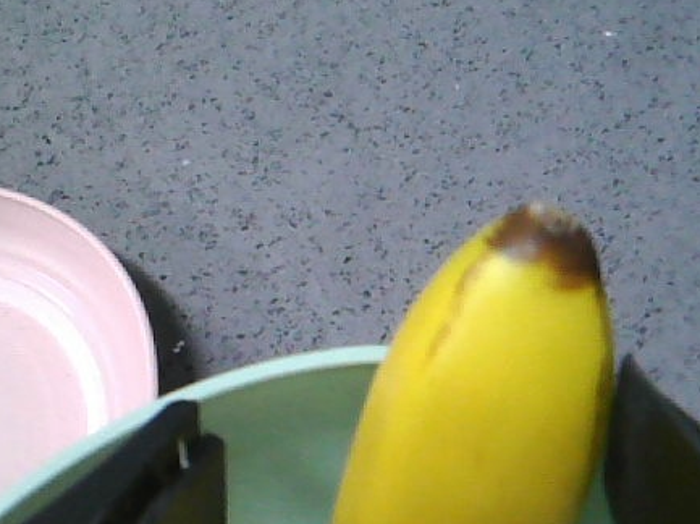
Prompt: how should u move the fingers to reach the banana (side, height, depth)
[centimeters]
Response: Right: 0.9 cm; up: 1.0 cm; back: 0.7 cm

